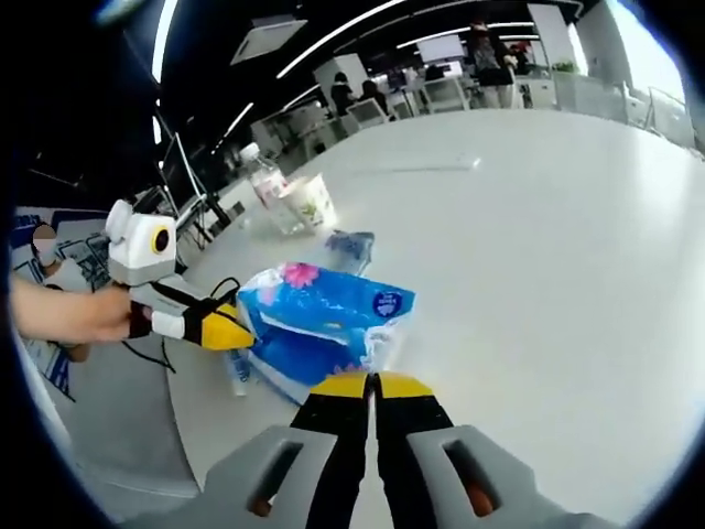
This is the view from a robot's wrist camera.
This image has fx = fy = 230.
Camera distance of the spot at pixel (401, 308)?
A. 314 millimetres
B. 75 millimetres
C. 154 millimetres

C

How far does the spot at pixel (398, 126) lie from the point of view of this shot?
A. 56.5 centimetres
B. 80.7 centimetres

B

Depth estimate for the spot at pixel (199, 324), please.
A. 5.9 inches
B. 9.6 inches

A

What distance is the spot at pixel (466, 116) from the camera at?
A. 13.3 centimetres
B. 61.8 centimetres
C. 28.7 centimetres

B

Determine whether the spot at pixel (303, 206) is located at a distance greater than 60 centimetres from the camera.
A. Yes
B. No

B

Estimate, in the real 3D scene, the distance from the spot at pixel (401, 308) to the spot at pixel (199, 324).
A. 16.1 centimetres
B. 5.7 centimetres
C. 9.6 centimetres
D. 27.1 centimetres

A

